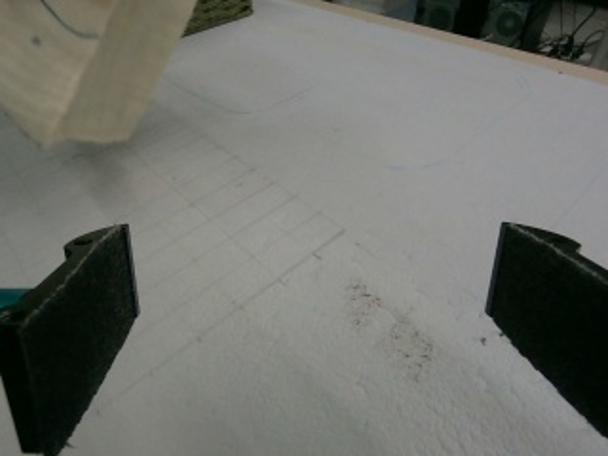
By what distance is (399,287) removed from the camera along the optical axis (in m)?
0.198

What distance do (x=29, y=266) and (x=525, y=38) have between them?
163.7cm

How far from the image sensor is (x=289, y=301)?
192 millimetres

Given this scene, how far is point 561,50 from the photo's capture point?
165.4 cm

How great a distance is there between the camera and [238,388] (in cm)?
16.2

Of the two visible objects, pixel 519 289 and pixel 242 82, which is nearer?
pixel 519 289

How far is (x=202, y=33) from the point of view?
1.490ft

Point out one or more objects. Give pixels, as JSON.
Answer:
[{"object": "cloth", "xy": [69, 65]}]

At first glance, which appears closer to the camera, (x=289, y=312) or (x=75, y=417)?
(x=75, y=417)

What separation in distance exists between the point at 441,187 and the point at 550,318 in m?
0.174

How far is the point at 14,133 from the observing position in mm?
308

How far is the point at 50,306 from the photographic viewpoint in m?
0.064

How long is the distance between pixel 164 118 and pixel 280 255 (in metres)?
0.175

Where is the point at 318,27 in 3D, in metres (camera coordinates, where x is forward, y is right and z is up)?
(0.451, 0.015, 0.218)

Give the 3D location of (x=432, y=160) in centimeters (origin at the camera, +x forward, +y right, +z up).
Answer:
(26.9, 8.0, 4.3)

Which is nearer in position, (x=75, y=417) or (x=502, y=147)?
(x=75, y=417)

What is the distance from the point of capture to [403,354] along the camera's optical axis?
17.3cm

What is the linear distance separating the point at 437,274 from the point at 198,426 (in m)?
0.127
